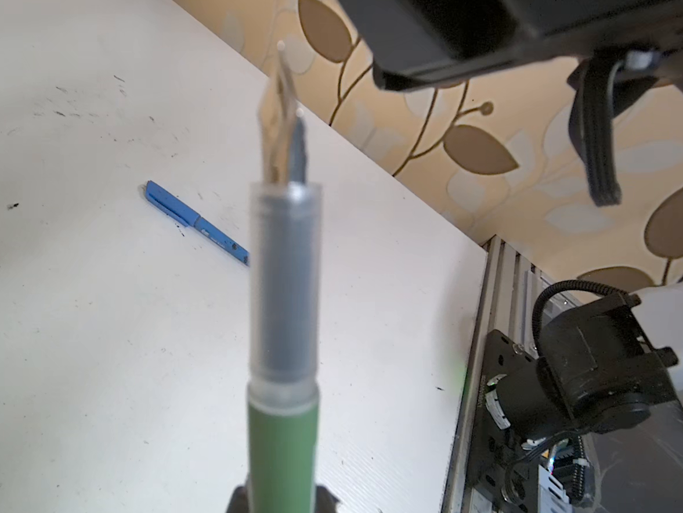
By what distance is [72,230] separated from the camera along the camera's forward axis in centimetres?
29.2

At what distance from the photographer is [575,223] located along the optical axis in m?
0.641

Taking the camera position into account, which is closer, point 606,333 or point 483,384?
point 606,333

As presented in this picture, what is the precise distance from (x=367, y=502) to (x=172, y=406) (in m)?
0.165

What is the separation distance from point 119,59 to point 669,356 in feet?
1.969

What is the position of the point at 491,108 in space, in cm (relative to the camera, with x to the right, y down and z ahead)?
(20.4, -19.2, 60.7)

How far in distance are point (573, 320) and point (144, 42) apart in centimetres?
57.3

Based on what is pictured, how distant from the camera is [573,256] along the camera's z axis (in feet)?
2.187

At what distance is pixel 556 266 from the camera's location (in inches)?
26.89

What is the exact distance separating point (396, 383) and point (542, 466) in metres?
0.177

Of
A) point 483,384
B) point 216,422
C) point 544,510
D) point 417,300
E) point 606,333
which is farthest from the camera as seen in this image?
point 417,300

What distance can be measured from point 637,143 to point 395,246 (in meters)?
0.331

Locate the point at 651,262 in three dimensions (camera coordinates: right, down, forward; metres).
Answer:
(0.434, 0.012, 0.632)

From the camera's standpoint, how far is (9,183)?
0.938 feet

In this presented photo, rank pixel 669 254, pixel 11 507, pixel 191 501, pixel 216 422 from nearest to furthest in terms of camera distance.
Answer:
pixel 11 507
pixel 191 501
pixel 216 422
pixel 669 254

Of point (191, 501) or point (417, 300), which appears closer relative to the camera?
point (191, 501)

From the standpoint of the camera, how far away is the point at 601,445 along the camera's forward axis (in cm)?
48.4

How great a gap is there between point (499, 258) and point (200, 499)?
0.544m

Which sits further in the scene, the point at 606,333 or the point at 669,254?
the point at 669,254

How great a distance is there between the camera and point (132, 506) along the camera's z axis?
210mm

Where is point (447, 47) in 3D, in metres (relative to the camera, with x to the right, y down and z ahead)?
(0.021, -0.040, 0.089)

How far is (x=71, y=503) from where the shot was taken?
0.194m

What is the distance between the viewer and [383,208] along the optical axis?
554 millimetres
